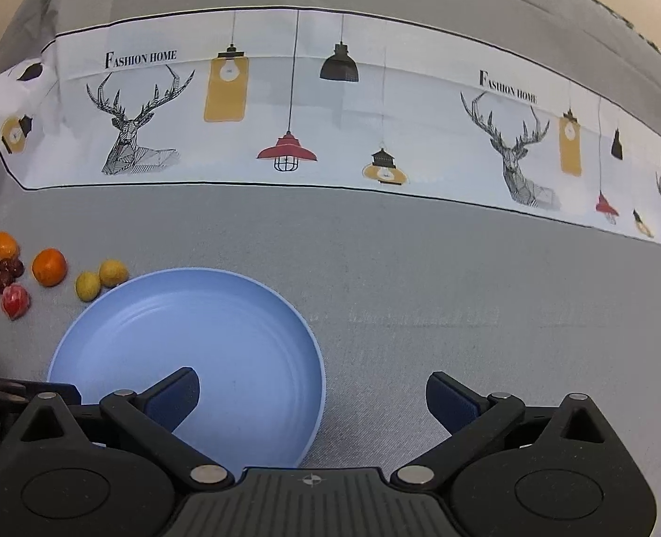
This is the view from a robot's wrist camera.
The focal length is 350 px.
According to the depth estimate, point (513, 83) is 50.4 cm from the camera.
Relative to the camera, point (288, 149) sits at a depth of 47.5 cm.
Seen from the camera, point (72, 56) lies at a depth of 40.0 cm.
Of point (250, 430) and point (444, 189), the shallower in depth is point (250, 430).
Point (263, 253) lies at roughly 34.2 cm from the camera.
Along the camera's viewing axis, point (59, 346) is 19.9 cm out.
